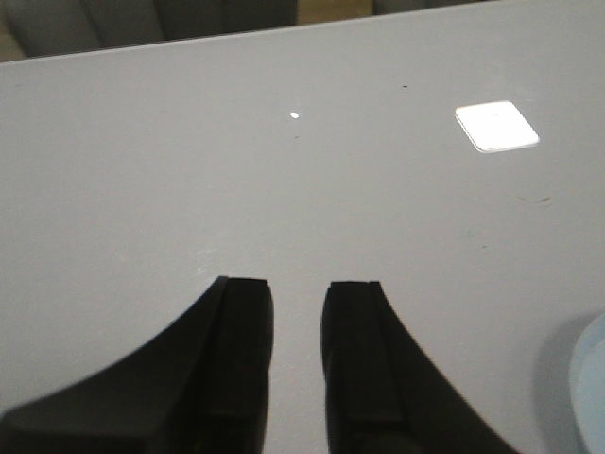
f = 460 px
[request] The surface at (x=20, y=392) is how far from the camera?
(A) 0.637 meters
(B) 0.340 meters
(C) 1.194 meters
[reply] B
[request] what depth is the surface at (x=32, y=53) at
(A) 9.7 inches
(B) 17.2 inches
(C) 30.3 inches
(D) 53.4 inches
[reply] C
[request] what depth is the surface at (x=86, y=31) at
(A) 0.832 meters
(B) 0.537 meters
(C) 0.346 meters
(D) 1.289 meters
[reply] A
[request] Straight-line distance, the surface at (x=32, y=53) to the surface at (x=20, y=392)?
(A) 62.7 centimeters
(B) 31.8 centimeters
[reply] A
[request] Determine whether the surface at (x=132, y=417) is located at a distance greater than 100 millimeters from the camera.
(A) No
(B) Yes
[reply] A
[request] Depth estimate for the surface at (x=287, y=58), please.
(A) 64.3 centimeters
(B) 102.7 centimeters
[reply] A
